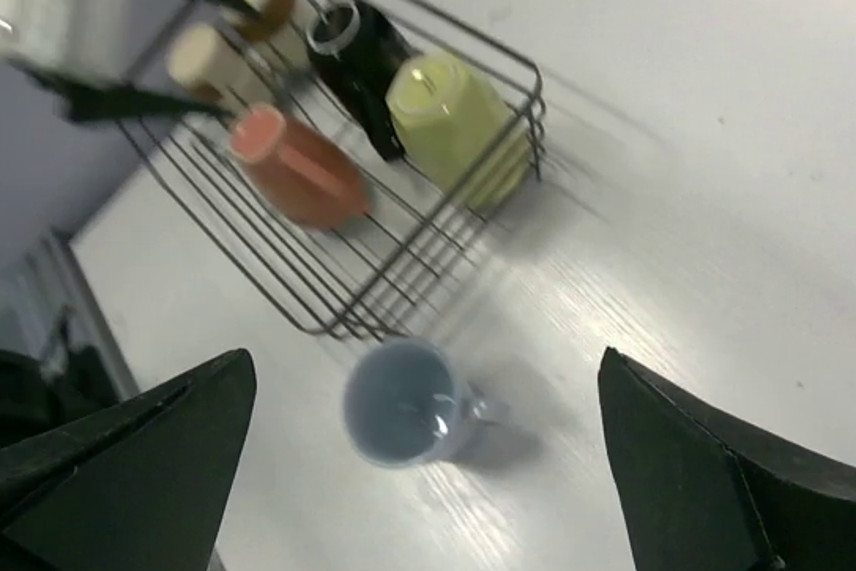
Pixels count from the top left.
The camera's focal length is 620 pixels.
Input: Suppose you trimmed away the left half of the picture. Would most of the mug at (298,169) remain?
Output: no
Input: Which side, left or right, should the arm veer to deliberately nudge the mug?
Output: left
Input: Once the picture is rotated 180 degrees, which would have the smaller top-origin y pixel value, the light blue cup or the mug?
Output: the light blue cup
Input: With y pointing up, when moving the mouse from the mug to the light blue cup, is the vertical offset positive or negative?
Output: negative
